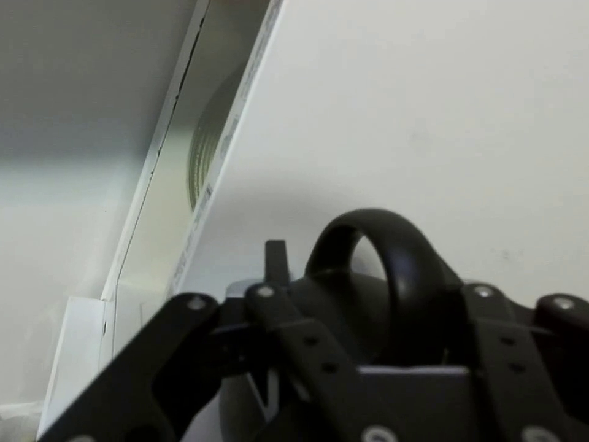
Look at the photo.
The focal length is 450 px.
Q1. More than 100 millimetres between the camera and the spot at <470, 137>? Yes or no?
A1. yes

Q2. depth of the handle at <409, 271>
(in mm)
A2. 138 millimetres

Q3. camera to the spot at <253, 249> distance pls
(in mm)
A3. 211 millimetres

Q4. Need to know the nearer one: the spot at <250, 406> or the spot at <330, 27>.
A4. the spot at <250, 406>

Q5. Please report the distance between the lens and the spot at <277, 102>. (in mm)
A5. 191 millimetres

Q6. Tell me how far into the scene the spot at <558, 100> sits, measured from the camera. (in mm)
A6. 236 millimetres

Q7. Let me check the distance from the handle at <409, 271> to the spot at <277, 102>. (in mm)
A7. 94 millimetres

